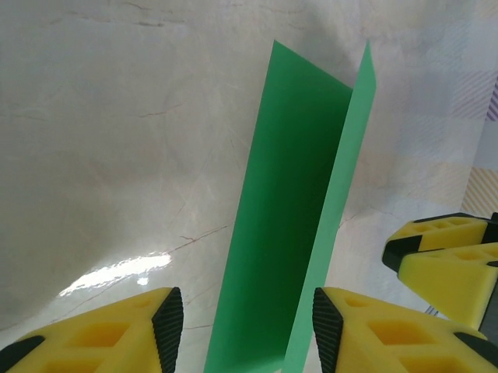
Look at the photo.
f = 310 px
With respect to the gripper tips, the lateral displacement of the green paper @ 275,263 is seventeen millimetres right.
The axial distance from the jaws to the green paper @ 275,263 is sixty-seven millimetres.
